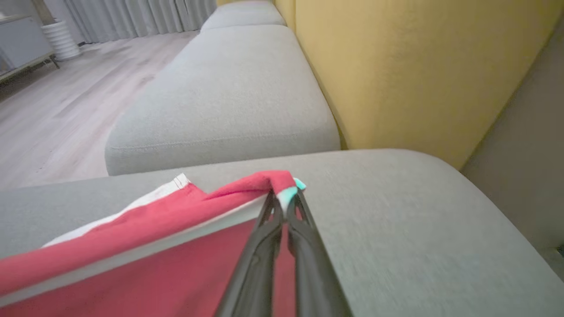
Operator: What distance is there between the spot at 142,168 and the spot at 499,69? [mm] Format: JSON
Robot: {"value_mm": 721}
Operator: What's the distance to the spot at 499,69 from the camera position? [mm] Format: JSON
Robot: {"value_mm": 363}
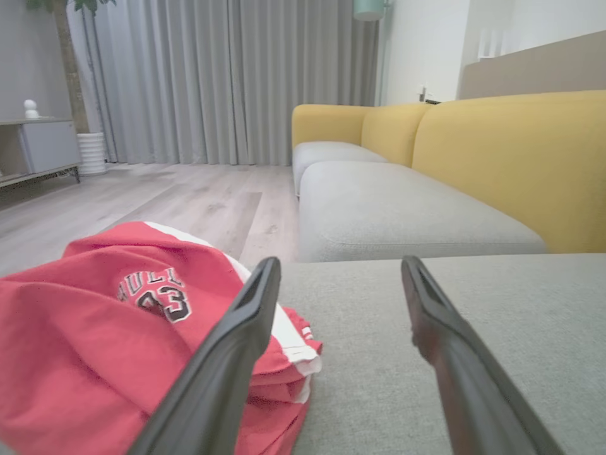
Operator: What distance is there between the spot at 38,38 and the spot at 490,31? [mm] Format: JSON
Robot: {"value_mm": 3289}
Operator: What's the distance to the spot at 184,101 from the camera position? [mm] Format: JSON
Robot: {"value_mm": 3405}
